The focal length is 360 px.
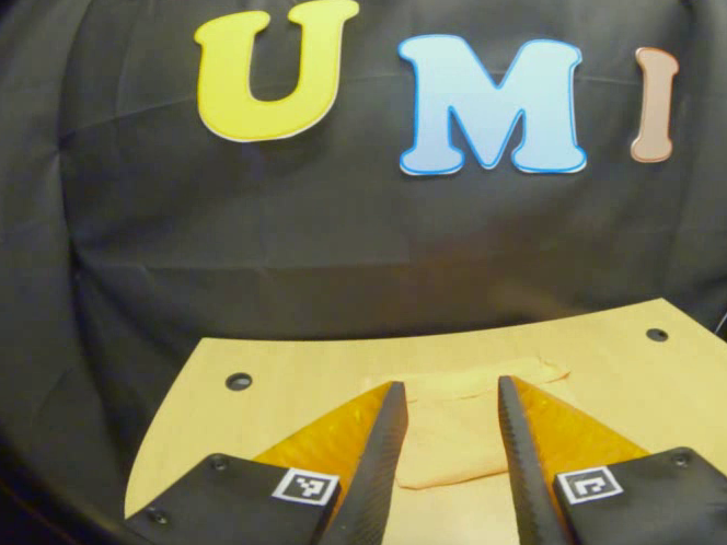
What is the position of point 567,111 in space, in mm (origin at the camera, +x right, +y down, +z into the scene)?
(410, -380, 561)

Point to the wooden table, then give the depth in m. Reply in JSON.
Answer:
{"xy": [682, 399], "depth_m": 0.408}

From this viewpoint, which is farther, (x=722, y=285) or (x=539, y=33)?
(x=722, y=285)

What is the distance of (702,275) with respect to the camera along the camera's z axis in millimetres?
617

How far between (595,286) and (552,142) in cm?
42.0

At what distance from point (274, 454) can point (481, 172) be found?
2.198 feet

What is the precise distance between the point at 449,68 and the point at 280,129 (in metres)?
0.366

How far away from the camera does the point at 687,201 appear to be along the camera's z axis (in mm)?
570

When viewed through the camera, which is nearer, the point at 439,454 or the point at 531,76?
the point at 439,454

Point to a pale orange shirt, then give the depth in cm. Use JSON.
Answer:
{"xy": [452, 443], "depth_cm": 47.2}

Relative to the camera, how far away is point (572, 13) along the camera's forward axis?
1.527ft

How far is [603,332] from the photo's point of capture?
657 millimetres

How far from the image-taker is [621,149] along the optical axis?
0.579 meters

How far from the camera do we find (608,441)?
7.7 cm

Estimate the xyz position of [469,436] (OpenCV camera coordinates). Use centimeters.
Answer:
(14.7, 29.9, 48.1)

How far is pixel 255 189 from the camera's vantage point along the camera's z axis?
69.3 centimetres

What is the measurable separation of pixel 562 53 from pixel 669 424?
864 millimetres

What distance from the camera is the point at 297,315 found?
2.602 feet

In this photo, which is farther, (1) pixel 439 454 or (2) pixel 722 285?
(2) pixel 722 285
